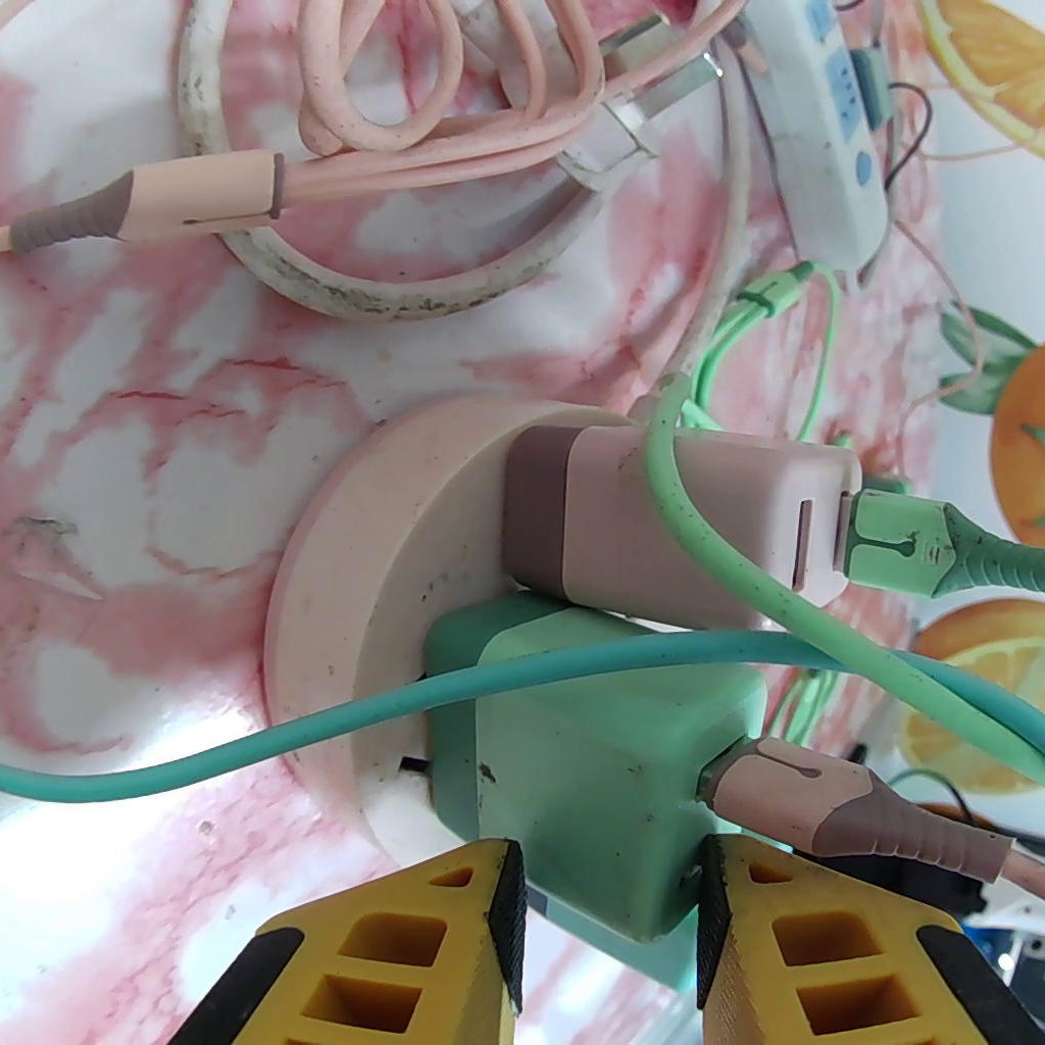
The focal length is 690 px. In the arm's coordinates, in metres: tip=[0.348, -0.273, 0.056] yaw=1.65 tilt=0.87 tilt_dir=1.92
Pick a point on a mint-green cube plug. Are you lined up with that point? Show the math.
Mint-green cube plug: pixel (591, 746)
Spot straight below the gripper: (565, 842)
Error right in the image ≈ -0.002 m
Error up in the image ≈ 0.021 m
Image right, in the arm's axes = (cos(yaw), sin(yaw)) = (cos(1.65), sin(1.65)) = (-0.079, 0.997)
Image up, in the arm's axes = (-sin(yaw), cos(yaw)) = (-0.997, -0.079)
Move = error right × image right + error up × image up = -0.002 × (-0.079, 0.997) + 0.021 × (-0.997, -0.079) = (-0.021, -0.004) m
New position = tip + move = (0.348, -0.273) + (-0.021, -0.004) = (0.327, -0.277) m
Length of the move = √((-0.021)² + (-0.004)²) = 0.021 m
Lined up (within 0.02 m)? 0.021 ≥ 0.02, so no
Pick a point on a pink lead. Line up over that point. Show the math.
Pink lead: pixel (836, 806)
Spot straight below the gripper: (565, 842)
Error right in the image ≈ 0.008 m
Error up in the image ≈ 0.018 m
Image right, in the arm's axes = (cos(yaw), sin(yaw)) = (cos(1.65), sin(1.65)) = (-0.079, 0.997)
Image up, in the arm's axes = (-sin(yaw), cos(yaw)) = (-0.997, -0.079)
Move = error right × image right + error up × image up = 0.008 × (-0.079, 0.997) + 0.018 × (-0.997, -0.079) = (-0.019, 0.007) m
New position = tip + move = (0.348, -0.273) + (-0.019, 0.007) = (0.329, -0.266) m
Length of the move = √((-0.019)² + 0.007²) = 0.02025 m
Lined up to begin with (within 0.02 m)? 0.02025 ≥ 0.02, so no
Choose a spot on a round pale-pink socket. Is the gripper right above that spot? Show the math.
Round pale-pink socket: pixel (376, 531)
Spot straight below the gripper: (565, 842)
Error right in the image ≈ -0.003 m
Error up in the image ≈ 0.041 m
Image right, in the arm's axes = (cos(yaw), sin(yaw)) = (cos(1.65), sin(1.65)) = (-0.079, 0.997)
Image up, in the arm's axes = (-sin(yaw), cos(yaw)) = (-0.997, -0.079)
Move = error right × image right + error up × image up = -0.003 × (-0.079, 0.997) + 0.041 × (-0.997, -0.079) = (-0.041, -0.006) m
New position = tip + move = (0.348, -0.273) + (-0.041, -0.006) = (0.307, -0.279) m
Length of the move = √((-0.041)² + (-0.006)²) = 0.041 m
Lined up (within 0.02 m)? 0.041 ≥ 0.02, so no
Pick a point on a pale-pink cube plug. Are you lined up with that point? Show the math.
Pale-pink cube plug: pixel (615, 525)
Spot straight below the gripper: (565, 842)
Error right in the image ≈ 0.019 m
Error up in the image ≈ 0.043 m
Image right, in the arm's axes = (cos(yaw), sin(yaw)) = (cos(1.65), sin(1.65)) = (-0.079, 0.997)
Image up, in the arm's axes = (-sin(yaw), cos(yaw)) = (-0.997, -0.079)
Move = error right × image right + error up × image up = 0.019 × (-0.079, 0.997) + 0.043 × (-0.997, -0.079) = (-0.044, 0.016) m
New position = tip + move = (0.348, -0.273) + (-0.044, 0.016) = (0.304, -0.257) m
Length of the move = √((-0.044)² + 0.016²) = 0.047 m
Lined up (within 0.02 m)? 0.047 ≥ 0.02, so no
